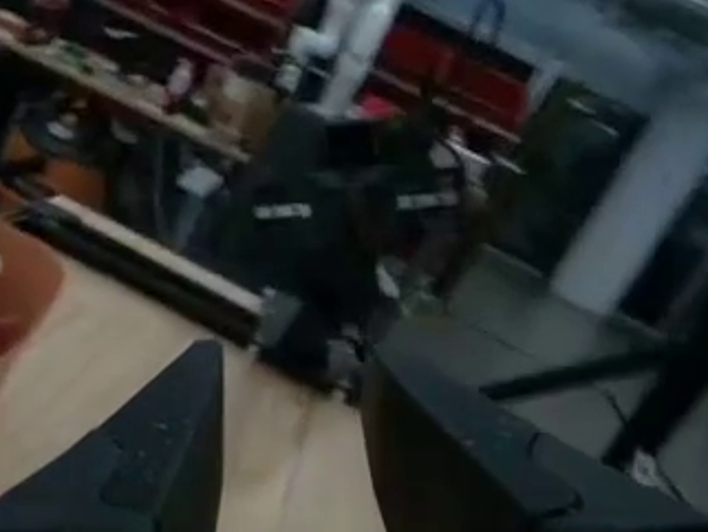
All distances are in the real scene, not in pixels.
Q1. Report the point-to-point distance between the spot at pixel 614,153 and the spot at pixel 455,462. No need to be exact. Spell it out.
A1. five hundred fifty-one centimetres

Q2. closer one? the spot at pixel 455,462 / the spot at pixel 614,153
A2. the spot at pixel 455,462

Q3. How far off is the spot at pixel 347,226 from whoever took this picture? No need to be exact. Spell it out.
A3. sixty-two centimetres

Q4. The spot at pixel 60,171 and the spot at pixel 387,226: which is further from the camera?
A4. the spot at pixel 60,171

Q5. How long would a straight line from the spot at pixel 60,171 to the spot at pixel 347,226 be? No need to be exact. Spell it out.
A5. two hundred seventy-five centimetres

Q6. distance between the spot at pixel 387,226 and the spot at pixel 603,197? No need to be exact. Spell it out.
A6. five hundred three centimetres

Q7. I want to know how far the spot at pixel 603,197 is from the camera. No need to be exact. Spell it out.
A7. five hundred thirty-six centimetres

